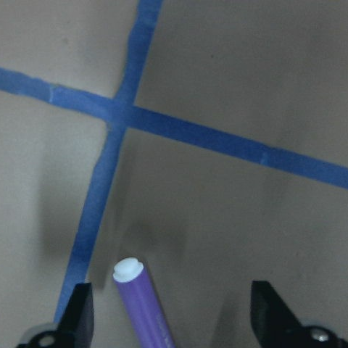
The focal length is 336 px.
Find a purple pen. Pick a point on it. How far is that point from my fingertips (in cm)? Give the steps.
Where the fingertips would meet: at (170, 295), depth ≈ 16.0 cm
Purple pen: at (144, 307), depth ≈ 16.4 cm
Ahead = object depth - fingertip depth = 16.4 - 16.0 = 0.4 cm
Right of the fingertips ≈ -1.3 cm
Down from the fingertips ≈ 0.7 cm
Straight-line distance = sqrt(ahead^2 + right^2 + down^2) = sqrt(0.4^2 + (-1.3)^2 + 0.7^2) = 1.5 cm
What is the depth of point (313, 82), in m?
0.16
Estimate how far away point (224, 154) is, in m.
0.16
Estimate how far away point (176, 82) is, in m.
0.15
